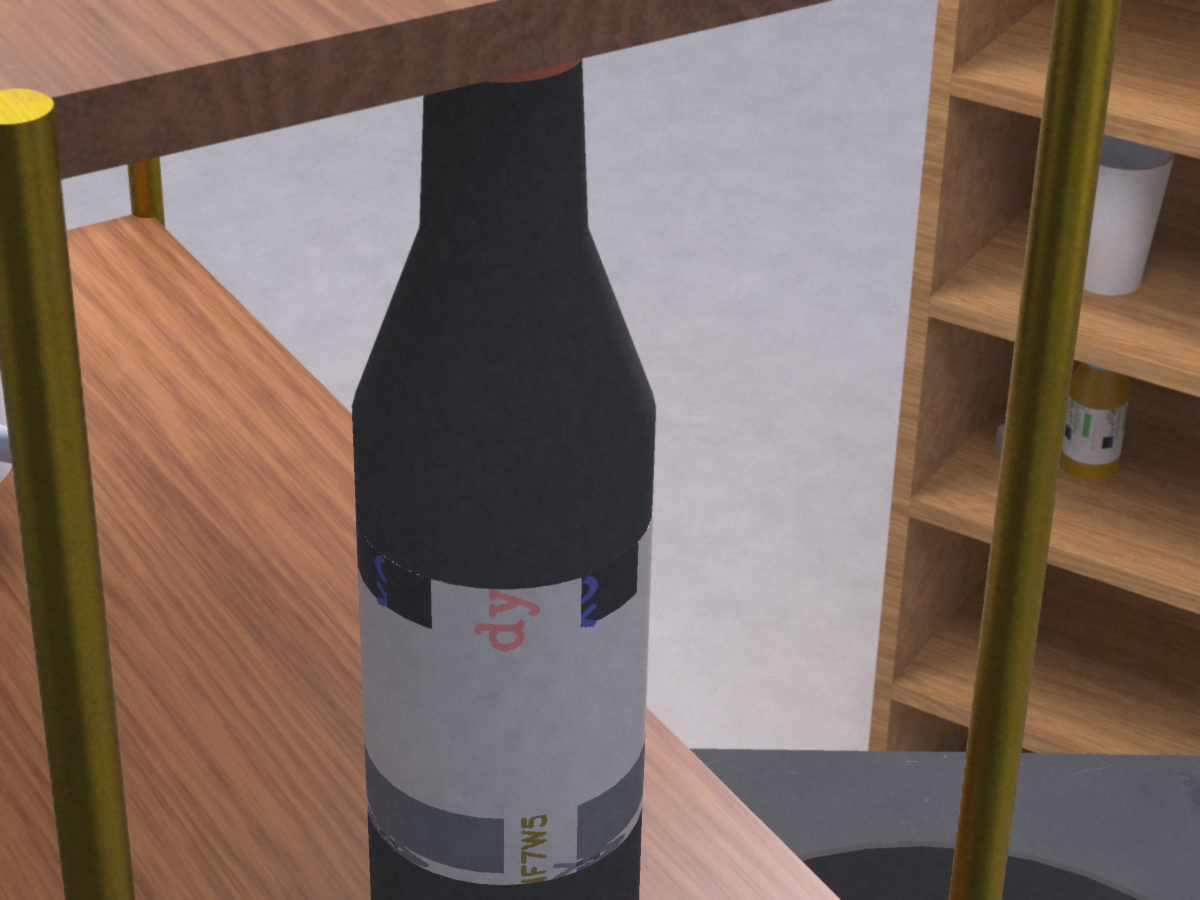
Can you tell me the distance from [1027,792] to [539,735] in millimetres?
569

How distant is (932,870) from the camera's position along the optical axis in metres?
0.954

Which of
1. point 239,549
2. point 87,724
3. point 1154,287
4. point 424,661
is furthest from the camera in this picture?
point 1154,287

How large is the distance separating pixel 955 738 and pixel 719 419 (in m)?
0.606

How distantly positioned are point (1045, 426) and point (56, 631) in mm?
191

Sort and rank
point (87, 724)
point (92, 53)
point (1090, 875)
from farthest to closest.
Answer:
point (1090, 875), point (87, 724), point (92, 53)

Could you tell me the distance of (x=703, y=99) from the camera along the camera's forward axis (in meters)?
3.445

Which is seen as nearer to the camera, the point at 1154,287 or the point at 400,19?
the point at 400,19

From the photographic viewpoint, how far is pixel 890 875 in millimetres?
953

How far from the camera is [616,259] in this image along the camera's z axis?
3.060 m

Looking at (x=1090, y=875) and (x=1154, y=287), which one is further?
(x=1154, y=287)

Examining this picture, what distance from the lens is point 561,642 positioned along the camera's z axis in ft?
1.668

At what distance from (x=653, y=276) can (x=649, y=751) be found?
2.403 m

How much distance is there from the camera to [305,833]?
612 mm

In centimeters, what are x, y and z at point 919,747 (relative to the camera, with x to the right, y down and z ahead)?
(26.7, 24.9, 217.3)

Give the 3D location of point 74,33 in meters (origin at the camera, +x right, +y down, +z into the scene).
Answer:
(-0.073, -0.058, 0.362)

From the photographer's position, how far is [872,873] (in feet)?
3.126

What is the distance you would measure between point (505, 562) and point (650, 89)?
118.80 inches

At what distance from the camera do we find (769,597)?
2.486 metres

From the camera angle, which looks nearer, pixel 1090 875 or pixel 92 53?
pixel 92 53

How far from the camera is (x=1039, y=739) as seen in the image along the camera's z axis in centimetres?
200.8

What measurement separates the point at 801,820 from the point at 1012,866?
0.110 meters

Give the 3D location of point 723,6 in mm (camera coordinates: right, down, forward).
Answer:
(19, -68, 397)
